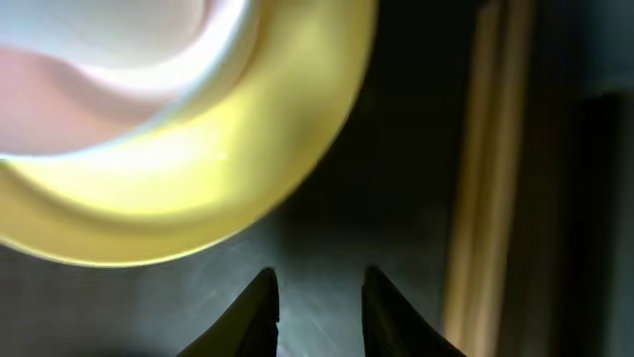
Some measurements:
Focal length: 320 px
sensor-to-spot at pixel (330, 278) distance = 13 cm
the spot at pixel (558, 242) → the brown tray @ (481, 178) length = 4 cm
camera-to-brown tray @ (481, 178) distance = 12 cm
Euclidean the plate @ (199, 188)–the spot at pixel (330, 278) = 6 cm
distance between the spot at pixel (491, 133) and the spot at pixel (451, 237) = 4 cm
camera range to the plate @ (199, 188) = 13 cm
measured distance the spot at pixel (135, 284) to the spot at pixel (145, 86) = 8 cm
the spot at pixel (319, 241) depth from viewpoint = 13 cm
